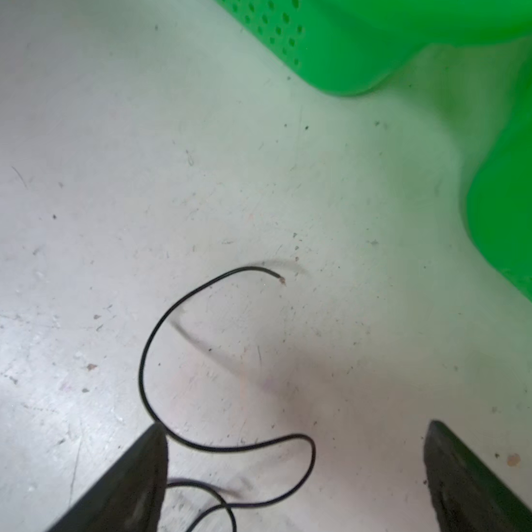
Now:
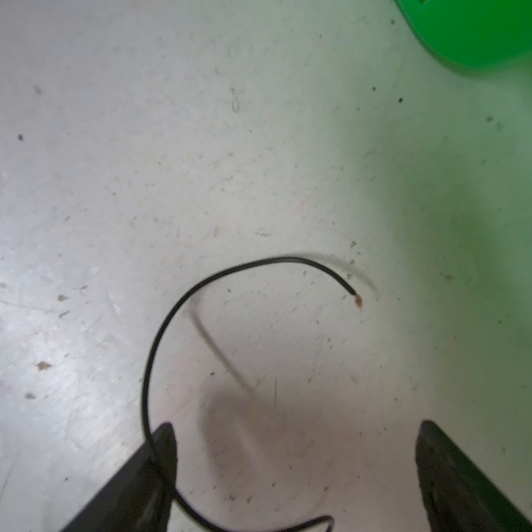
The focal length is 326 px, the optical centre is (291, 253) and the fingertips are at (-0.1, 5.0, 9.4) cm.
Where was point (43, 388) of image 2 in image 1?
[93, 383]
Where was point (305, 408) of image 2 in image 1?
[285, 363]
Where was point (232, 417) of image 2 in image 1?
[230, 380]
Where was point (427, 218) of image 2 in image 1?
[347, 204]
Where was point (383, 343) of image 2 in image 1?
[335, 302]
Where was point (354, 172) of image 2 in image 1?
[284, 184]
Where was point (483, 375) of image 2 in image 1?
[422, 310]
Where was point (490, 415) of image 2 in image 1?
[437, 341]
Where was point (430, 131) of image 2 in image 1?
[334, 143]
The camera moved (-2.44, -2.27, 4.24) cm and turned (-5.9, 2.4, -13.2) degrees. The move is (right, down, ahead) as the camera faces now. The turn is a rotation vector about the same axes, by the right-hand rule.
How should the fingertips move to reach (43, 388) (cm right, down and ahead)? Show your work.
Match in image 1: (93, 383)
Lens distortion: small
Corrected for the turn = (93, 383) rotated by (5.9, -2.4, 13.2) degrees = (59, 299)
Shift in y = 299 - 388 = -89 px
Pixels from centre = 299 - 253 = 46 px
Depth = (focal length · move down - pixels from centre · move ahead) / shift = (326 · (-2.27) - 46 · 4.24) / (-89) = (-740.02 - 195.04) / (-89) = -935.06 / (-89) = 10.5 cm
Right of the camera ≈ -8.0 cm
Down from the camera ≈ 4.1 cm
Offset = (right, down, depth) - fingertips = (-8.0, 4.1, 10.5) - (-0.1, 5.0, 9.4) = (-7.9, -0.9, 1.1) cm
Between the fingers? no
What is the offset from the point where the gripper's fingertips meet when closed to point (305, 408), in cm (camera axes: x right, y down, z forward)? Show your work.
Match in image 1: (285, 363)
Lens distortion: small
Corrected for the turn = (285, 363) rotated by (5.9, -2.4, 13.2) degrees = (251, 322)
Shift in y = 322 - 408 = -86 px
Pixels from centre = 322 - 253 = 69 px
Depth = (focal length · move down - pixels from centre · move ahead) / shift = (326 · (-2.27) - 69 · 4.24) / (-86) = (-740.02 - 292.56) / (-86) = -1032.58 / (-86) = 12.0 cm
Right of the camera ≈ 0.5 cm
Down from the camera ≈ 5.3 cm
Offset = (right, down, depth) - fingertips = (0.5, 5.3, 12.0) - (-0.1, 5.0, 9.4) = (0.6, 0.3, 2.6) cm
Between the fingers? no
